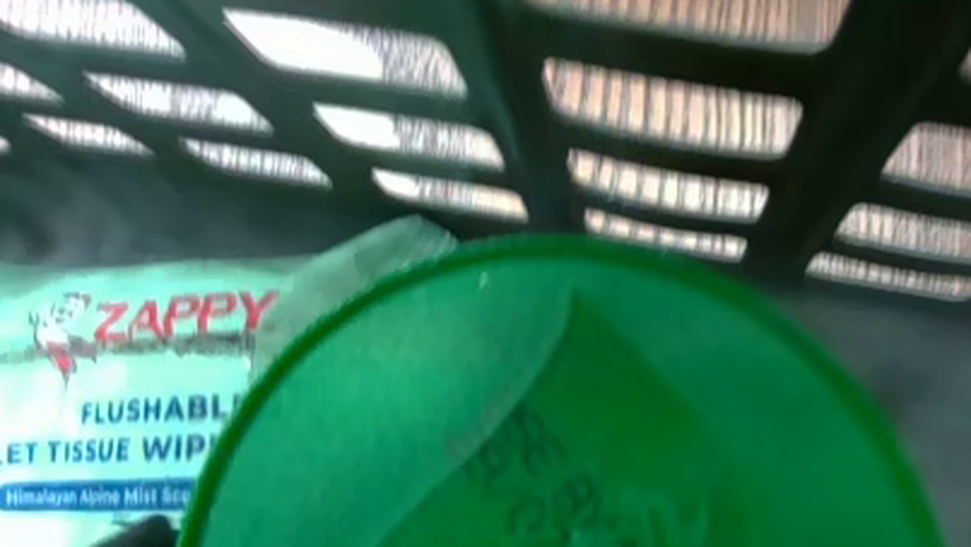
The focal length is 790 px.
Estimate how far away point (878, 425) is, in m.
0.065
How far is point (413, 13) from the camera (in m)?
0.073
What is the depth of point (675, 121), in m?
0.084
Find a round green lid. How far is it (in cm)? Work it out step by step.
Pixel: (557, 502)
Edge pixels: (203, 477), (911, 477)
Size in pixels = 911 - 203 = 708 px
True size ≈ 6.2 cm
Depth = focal length * true size / size in pixels = 790 * 6.2 / 708 = 6.9 cm
